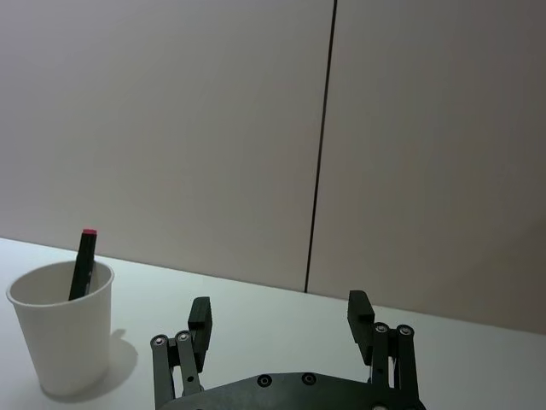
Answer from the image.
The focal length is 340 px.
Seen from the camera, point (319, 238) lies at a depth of 50.8 cm.
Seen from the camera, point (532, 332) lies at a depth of 46.0 cm.
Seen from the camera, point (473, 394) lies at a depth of 36.6 cm.
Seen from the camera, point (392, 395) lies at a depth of 9.6 cm.
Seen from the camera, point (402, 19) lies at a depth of 39.8 cm.
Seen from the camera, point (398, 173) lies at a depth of 45.0 cm.
